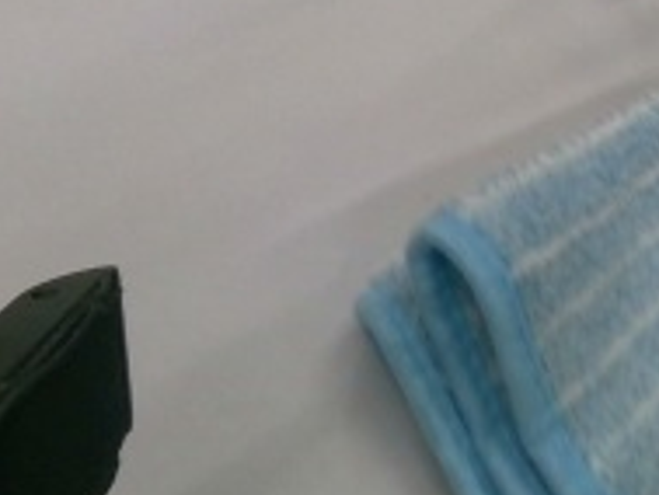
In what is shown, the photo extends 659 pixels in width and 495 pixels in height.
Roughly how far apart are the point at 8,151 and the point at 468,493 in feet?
0.444

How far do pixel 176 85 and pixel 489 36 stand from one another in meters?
0.094

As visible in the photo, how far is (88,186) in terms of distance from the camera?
0.610 ft

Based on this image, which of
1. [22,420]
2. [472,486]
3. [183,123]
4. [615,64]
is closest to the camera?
[22,420]

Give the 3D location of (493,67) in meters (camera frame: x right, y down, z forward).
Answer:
(0.048, -0.052, 0.220)

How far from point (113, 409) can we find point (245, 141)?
115 mm

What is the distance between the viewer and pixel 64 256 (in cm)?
17.6

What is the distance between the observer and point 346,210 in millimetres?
190

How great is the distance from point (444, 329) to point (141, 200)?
0.081 metres

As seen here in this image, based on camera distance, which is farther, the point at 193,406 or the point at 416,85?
the point at 416,85

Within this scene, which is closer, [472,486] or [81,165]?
[472,486]

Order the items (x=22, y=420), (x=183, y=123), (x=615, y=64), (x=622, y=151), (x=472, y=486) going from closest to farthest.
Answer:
(x=22, y=420), (x=472, y=486), (x=622, y=151), (x=183, y=123), (x=615, y=64)

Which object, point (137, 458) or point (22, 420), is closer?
point (22, 420)

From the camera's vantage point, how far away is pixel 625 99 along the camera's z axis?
21.9cm

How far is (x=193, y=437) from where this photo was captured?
158 mm

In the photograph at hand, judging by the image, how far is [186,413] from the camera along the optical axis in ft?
0.526

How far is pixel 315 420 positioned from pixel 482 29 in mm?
131

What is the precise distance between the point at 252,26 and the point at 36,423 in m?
0.166

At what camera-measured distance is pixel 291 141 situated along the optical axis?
0.653ft

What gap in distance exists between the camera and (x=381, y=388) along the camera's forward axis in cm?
16.7

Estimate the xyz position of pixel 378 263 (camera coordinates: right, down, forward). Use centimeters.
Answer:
(1.2, 0.4, 18.3)

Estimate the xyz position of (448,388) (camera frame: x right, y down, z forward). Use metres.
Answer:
(0.025, 0.029, 0.156)

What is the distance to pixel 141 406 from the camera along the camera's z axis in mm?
160
